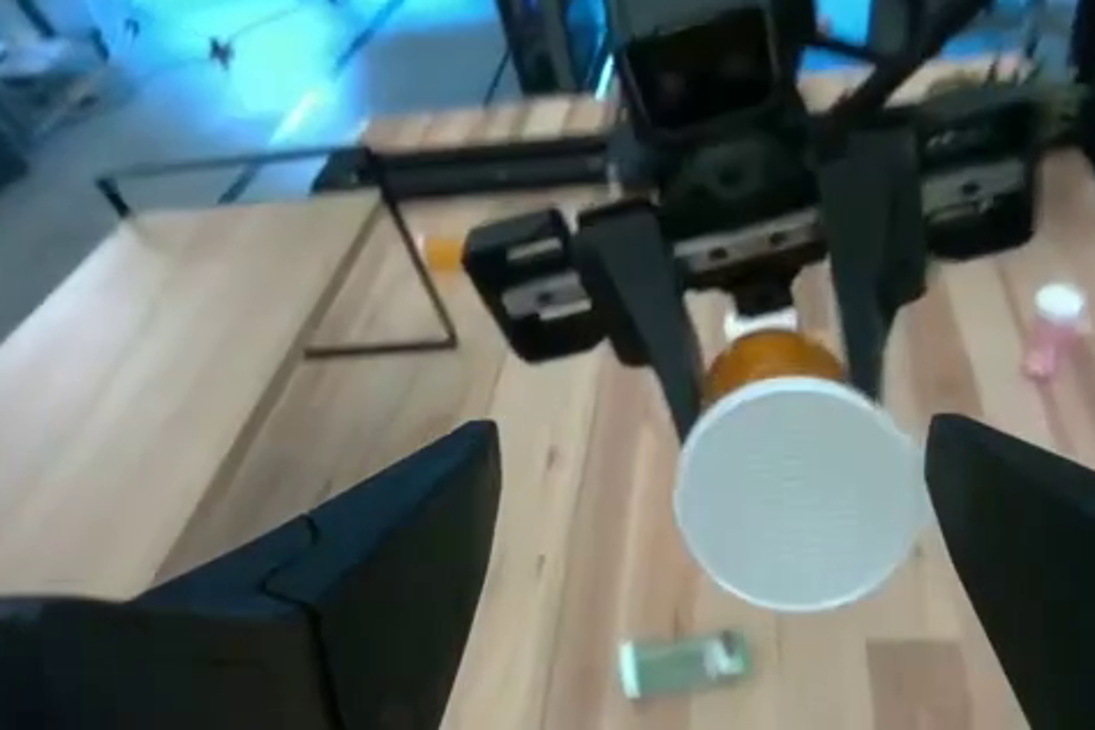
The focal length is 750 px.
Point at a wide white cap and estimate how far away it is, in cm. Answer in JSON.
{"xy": [795, 486], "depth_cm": 13.7}
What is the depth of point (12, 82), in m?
3.272
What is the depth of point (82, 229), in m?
2.503
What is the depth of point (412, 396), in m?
0.565
